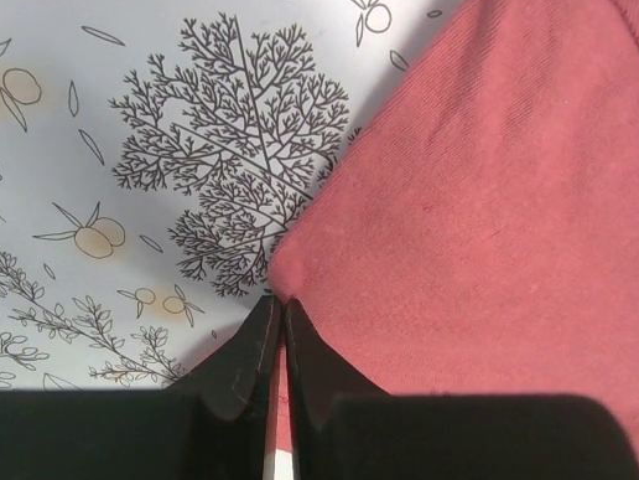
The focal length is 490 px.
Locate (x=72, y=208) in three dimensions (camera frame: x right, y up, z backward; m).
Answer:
(-0.066, 0.008, -0.124)

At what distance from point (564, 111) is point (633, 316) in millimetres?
84

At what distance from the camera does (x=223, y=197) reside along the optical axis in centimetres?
12.7

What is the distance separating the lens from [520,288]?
15.3 centimetres

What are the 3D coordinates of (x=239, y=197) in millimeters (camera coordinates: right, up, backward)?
(-21, 11, -128)

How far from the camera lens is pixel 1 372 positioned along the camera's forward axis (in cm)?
15.5

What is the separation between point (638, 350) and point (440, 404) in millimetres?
178

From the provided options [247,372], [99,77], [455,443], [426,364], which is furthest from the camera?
[426,364]

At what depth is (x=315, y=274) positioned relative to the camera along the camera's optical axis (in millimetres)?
144

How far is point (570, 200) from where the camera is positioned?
137 mm

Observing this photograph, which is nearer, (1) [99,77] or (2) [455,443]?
(2) [455,443]

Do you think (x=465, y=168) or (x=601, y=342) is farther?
(x=601, y=342)

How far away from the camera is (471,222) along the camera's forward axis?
5.39 inches

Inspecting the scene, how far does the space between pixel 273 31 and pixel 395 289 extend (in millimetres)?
81

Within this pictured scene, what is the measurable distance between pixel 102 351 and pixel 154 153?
0.075 meters

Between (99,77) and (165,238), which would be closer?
(99,77)

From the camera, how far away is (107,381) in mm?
162

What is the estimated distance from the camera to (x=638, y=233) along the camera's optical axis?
0.146m

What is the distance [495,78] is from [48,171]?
11.0 centimetres

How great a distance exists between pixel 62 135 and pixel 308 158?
61mm

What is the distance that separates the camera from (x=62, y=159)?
0.117m

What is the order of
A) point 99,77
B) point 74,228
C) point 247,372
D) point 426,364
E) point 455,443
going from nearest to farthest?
point 455,443 → point 247,372 → point 99,77 → point 74,228 → point 426,364

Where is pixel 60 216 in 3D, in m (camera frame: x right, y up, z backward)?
(-0.070, 0.006, -0.125)
